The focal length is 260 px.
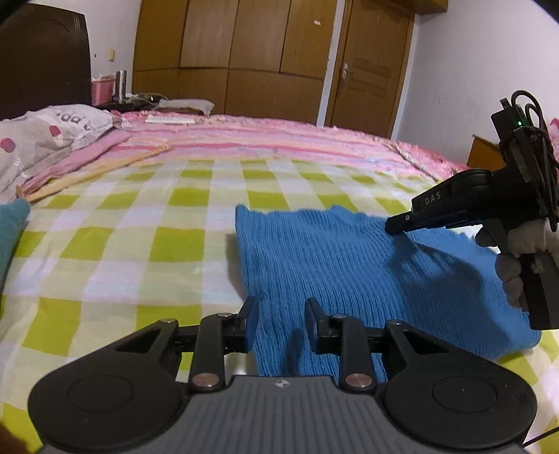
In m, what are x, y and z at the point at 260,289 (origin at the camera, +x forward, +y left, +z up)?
(0.200, 0.016, -0.036)

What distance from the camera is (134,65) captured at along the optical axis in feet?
5.039

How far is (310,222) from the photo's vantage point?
0.301 metres

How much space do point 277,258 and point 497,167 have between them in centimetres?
171.5

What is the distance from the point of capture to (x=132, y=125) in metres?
0.785

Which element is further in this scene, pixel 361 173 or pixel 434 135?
pixel 434 135

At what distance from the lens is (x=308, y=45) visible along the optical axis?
1.721 meters

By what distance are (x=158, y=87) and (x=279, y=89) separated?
1034 mm

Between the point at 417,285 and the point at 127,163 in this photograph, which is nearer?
the point at 417,285

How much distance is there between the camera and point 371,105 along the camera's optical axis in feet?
8.503

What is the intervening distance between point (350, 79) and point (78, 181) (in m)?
2.863

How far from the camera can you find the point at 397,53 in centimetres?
223.2

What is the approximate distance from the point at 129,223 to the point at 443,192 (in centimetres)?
32.1

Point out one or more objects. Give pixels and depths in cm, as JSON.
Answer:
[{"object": "checkered sheet", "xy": [140, 224], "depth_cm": 27.2}, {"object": "blue ribbed knit sweater", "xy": [332, 265], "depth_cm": 23.2}]

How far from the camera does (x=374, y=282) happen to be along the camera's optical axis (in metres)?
0.214

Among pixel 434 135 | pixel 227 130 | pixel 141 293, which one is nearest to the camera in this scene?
pixel 141 293

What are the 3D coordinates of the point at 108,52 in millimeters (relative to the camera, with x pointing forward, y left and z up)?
(1092, 1159, 1280)

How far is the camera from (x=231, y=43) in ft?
5.281
